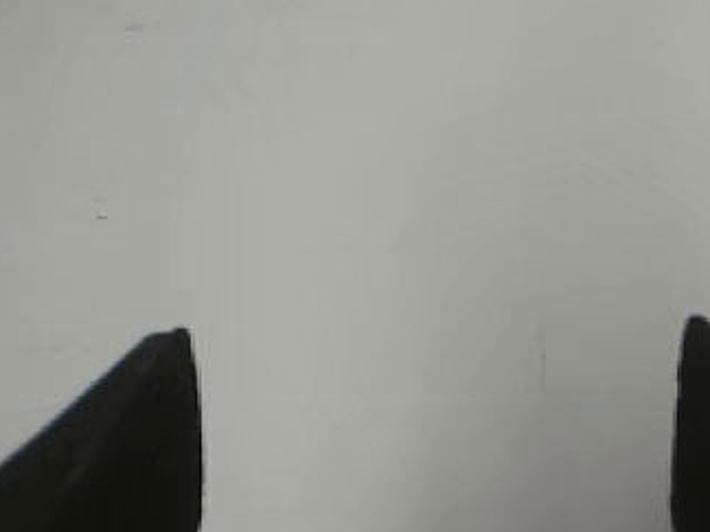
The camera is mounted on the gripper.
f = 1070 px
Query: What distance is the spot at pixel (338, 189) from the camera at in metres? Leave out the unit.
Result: 0.407
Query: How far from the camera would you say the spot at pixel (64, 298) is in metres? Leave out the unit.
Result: 0.397
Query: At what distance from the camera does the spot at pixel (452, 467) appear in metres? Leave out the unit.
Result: 0.347
